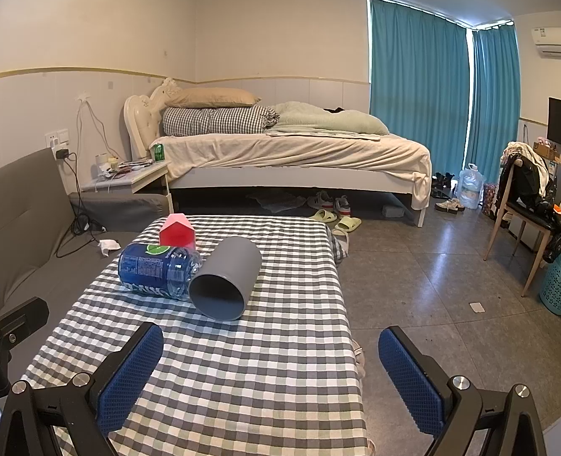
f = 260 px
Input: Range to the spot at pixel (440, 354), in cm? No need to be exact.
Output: Its depth is about 76 cm.
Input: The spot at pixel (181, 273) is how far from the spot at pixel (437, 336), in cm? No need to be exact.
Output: About 101 cm.
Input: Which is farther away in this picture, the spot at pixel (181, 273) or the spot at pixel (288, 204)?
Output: The spot at pixel (288, 204) lies farther out.
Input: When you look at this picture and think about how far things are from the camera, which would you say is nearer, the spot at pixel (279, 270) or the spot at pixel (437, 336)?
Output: The spot at pixel (279, 270).
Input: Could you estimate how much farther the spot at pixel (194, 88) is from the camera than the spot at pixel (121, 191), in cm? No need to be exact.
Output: The gap is 69 cm.
